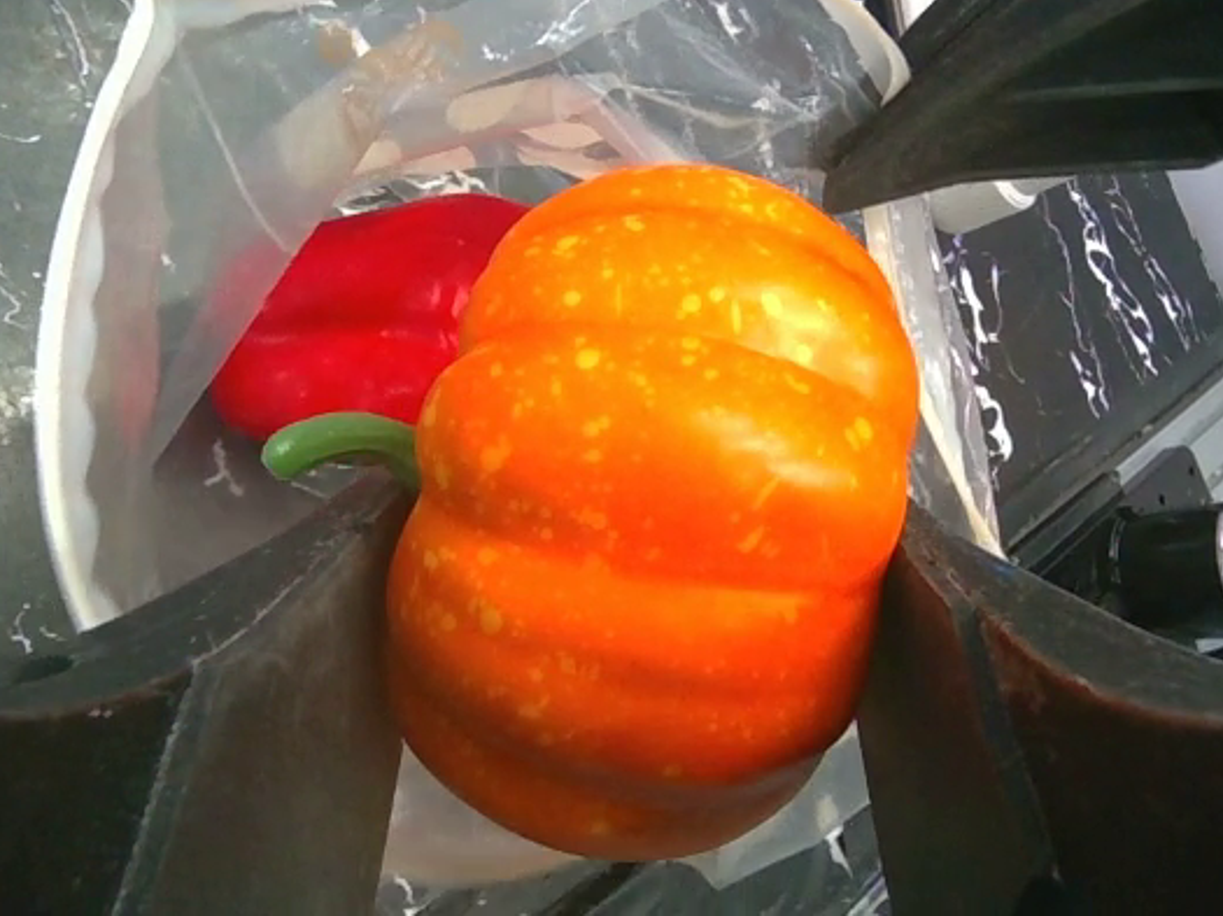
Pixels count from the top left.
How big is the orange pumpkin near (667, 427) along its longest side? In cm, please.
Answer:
Approximately 7.6 cm
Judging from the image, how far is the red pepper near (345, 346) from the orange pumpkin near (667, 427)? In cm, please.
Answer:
Approximately 15.6 cm
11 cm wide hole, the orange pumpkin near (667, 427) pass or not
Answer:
Yes
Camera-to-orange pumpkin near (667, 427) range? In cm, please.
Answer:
Approximately 9.3 cm
